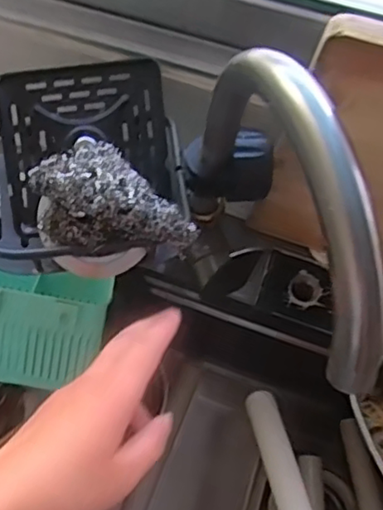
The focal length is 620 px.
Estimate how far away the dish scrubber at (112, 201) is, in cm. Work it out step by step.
Edge pixels: (37, 225), (198, 230)
Actual size ~ 11.2 cm
Size in the image = sqrt((198 - 37)**2 + (230 - 225)**2) = 161 px
Depth = focal length * actual size / size in the image = 620 * 11.2 / 161 = 43.1 cm
